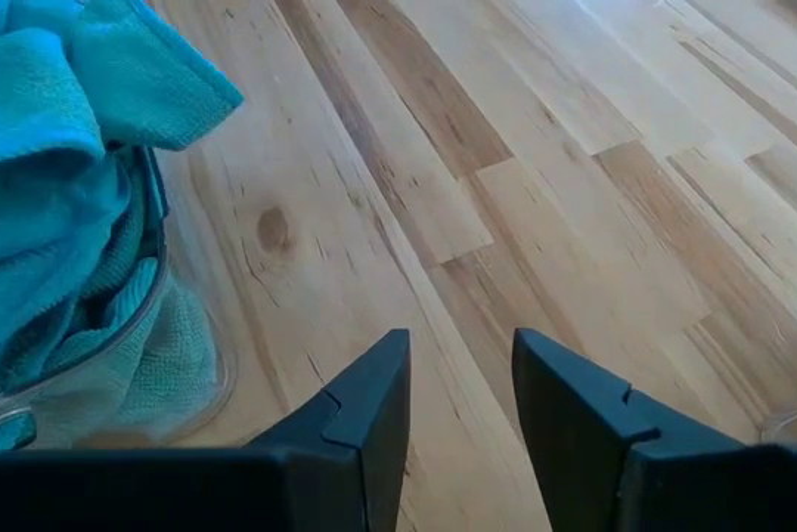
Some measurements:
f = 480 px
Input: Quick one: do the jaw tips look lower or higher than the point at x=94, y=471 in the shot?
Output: higher
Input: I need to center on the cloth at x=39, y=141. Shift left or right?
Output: left
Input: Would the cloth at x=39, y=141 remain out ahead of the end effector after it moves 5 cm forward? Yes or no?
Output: no
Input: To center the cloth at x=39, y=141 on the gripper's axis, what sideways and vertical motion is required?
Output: 11.1 cm to the left and 4.3 cm up
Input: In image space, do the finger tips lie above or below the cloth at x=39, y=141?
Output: below
